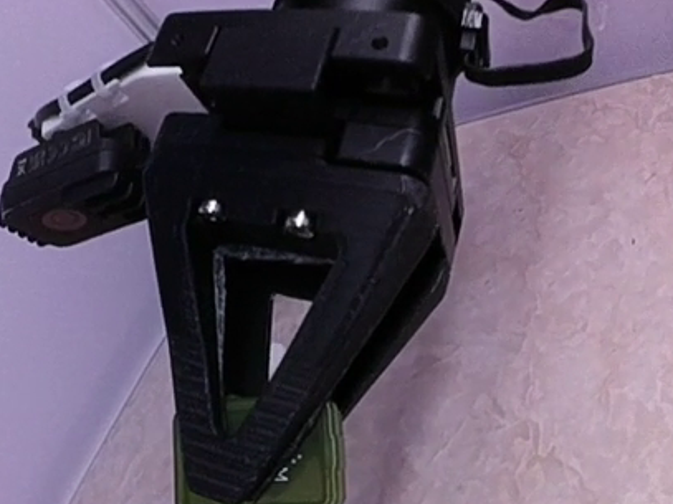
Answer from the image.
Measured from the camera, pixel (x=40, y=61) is 65.4 centimeters away.
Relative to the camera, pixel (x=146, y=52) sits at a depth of 15.5 centimeters.
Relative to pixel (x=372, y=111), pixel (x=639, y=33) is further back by 42.5 centimeters.
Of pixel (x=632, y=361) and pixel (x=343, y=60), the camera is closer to pixel (x=343, y=60).
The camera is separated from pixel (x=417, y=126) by 11.8 centimeters.
